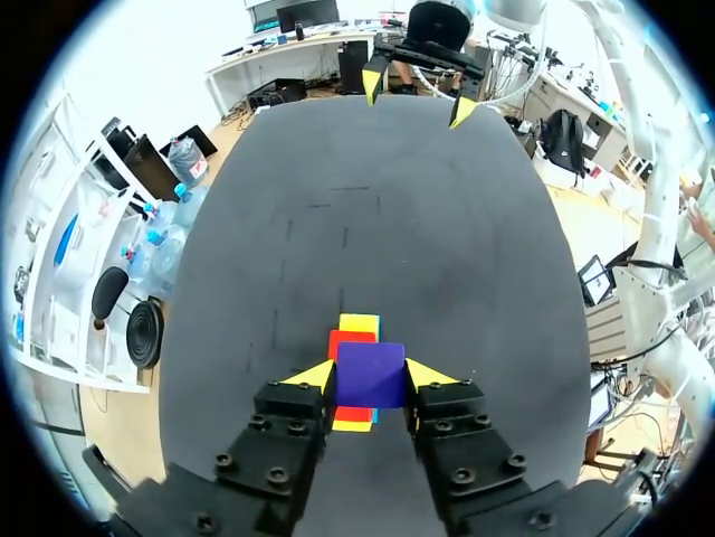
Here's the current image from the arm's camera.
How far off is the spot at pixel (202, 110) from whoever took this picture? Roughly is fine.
Approximately 1578 millimeters.
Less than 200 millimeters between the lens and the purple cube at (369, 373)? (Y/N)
Y
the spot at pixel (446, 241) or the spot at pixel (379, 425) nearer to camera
The spot at pixel (379, 425) is closest.
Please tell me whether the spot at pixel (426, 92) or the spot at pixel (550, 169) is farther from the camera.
The spot at pixel (426, 92).
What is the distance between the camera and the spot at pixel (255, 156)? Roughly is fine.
It's 410 millimeters away.
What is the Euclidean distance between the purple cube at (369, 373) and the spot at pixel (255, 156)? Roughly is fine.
490 millimeters
